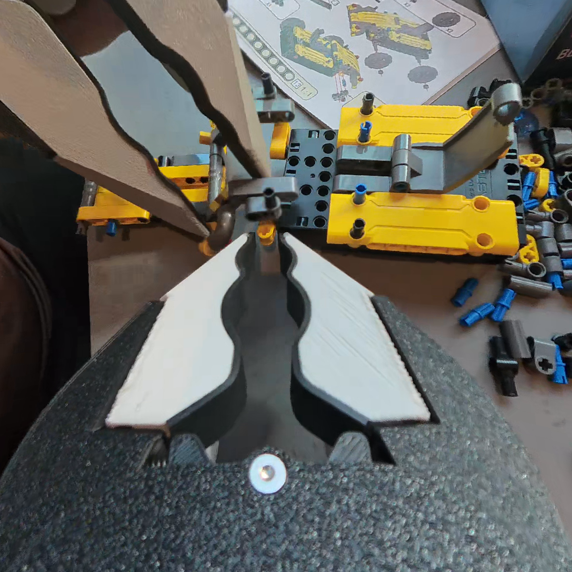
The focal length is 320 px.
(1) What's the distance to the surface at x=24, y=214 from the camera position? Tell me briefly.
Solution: The surface at x=24, y=214 lies at roughly 322 mm from the camera.
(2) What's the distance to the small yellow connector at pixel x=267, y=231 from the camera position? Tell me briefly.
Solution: The small yellow connector at pixel x=267, y=231 lies at roughly 145 mm from the camera.
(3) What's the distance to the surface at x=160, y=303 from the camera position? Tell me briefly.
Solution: The surface at x=160, y=303 lies at roughly 93 mm from the camera.
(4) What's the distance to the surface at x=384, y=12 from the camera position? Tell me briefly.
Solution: The surface at x=384, y=12 lies at roughly 206 mm from the camera.
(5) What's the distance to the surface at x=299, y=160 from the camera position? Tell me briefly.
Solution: The surface at x=299, y=160 lies at roughly 156 mm from the camera.
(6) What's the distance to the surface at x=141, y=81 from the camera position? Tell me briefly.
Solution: The surface at x=141, y=81 lies at roughly 214 mm from the camera.
